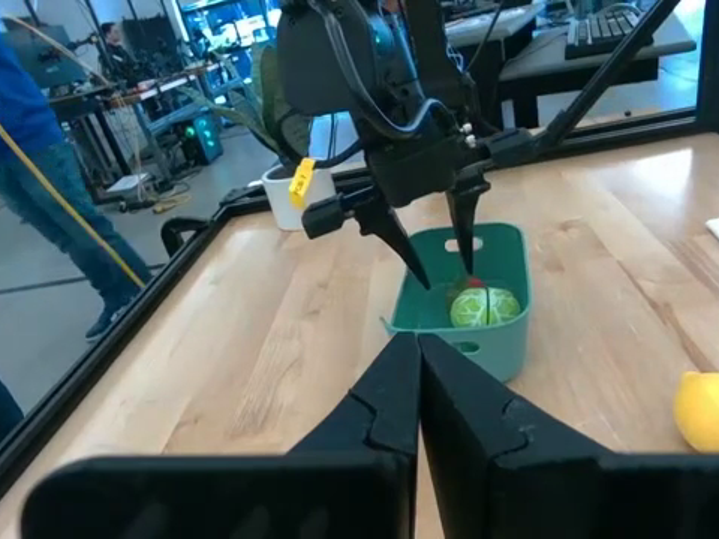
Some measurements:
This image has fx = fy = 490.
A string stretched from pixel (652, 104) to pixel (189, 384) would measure 78.5 cm.
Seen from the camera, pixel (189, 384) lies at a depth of 42.1 cm.
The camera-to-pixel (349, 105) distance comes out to 27.0 cm.
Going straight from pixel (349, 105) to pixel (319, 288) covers 27.5 cm.
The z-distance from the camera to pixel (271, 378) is 40.4 cm.
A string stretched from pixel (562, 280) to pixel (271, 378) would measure 26.7 cm.
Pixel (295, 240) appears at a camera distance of 64.7 cm.
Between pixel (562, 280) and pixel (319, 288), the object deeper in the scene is pixel (319, 288).
